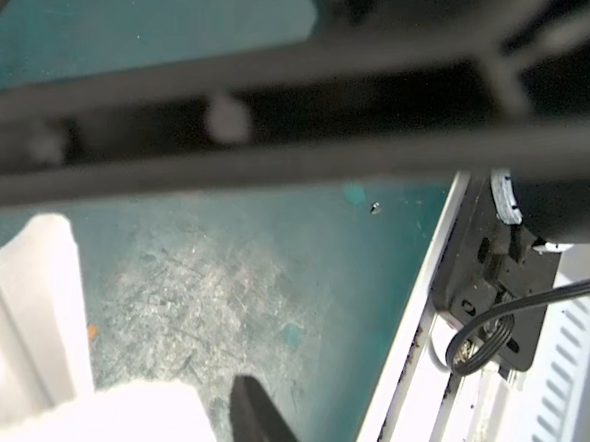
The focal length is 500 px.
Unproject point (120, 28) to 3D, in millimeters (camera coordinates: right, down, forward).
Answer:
(-88, -94, 243)

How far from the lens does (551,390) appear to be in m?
0.38

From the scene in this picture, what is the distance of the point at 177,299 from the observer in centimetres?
25.2

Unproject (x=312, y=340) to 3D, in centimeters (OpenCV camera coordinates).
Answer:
(0.5, 5.7, 29.5)

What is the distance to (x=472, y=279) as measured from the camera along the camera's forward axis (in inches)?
13.81

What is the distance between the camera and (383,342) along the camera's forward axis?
0.32 metres

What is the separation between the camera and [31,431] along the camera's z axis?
0.160 feet

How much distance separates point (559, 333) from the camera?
1.294 feet

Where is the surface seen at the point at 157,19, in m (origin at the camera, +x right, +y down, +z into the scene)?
(-0.072, -0.102, 0.256)

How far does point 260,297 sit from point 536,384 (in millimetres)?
188

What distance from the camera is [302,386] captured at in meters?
0.29

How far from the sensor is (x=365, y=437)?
0.31 metres

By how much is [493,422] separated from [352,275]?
11.5 centimetres

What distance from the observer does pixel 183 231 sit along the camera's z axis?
25.6cm

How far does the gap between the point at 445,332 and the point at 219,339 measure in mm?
144
